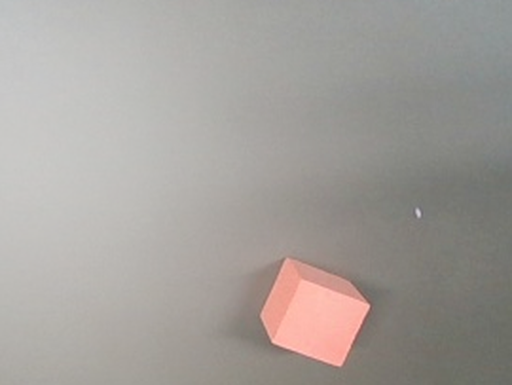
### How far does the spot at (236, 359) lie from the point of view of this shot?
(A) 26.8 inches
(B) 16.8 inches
(A)

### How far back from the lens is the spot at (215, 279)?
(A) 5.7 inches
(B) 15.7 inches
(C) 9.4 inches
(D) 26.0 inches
(D)

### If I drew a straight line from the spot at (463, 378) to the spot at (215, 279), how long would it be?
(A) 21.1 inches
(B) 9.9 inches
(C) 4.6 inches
(B)

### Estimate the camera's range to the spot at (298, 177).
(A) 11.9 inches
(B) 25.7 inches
(B)

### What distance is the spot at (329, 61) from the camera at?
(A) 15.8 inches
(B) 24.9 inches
(B)

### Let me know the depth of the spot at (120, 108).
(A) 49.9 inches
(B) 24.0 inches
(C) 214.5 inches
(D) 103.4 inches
(B)

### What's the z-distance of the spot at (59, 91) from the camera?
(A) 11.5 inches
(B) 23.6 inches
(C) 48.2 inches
(B)

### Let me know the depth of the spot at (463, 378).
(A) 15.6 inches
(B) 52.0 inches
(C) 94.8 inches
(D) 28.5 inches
(D)

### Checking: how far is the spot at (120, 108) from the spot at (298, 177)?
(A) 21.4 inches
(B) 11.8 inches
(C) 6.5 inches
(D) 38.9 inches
(C)

